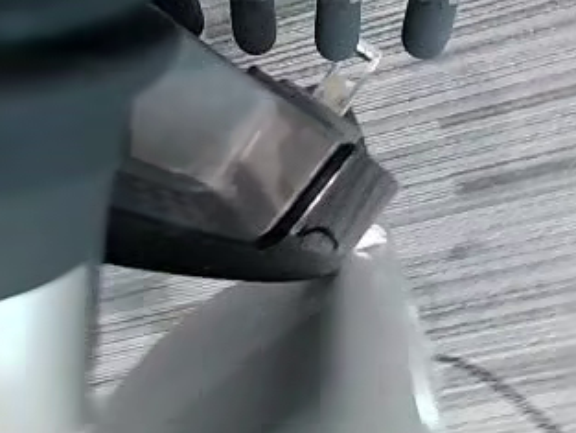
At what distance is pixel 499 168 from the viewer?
52.7cm

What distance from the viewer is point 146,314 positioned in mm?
608

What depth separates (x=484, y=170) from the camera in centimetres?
53.0

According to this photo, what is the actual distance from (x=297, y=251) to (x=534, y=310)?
452 mm

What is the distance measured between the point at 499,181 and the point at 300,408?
1.448 feet

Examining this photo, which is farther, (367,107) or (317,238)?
(367,107)

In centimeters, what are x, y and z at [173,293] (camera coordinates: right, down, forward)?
(-11.7, 7.8, 59.7)

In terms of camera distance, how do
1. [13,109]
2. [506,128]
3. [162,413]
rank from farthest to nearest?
[506,128] > [162,413] > [13,109]

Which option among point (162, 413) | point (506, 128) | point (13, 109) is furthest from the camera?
point (506, 128)

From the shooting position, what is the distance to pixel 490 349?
551mm

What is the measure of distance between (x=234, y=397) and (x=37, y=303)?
97 millimetres

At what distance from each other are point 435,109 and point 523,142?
0.276 feet

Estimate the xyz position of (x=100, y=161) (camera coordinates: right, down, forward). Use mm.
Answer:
(-22, -6, 67)

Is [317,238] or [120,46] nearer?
[120,46]

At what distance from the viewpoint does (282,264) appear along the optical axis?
0.495 ft

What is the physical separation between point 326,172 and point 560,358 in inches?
18.71

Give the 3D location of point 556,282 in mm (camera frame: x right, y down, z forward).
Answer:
(244, 59, 531)

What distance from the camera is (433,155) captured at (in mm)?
536

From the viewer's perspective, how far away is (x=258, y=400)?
0.145m

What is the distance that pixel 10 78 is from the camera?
0.168ft

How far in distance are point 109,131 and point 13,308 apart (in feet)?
0.069

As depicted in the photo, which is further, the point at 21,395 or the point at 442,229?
the point at 442,229

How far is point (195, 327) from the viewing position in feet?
0.633
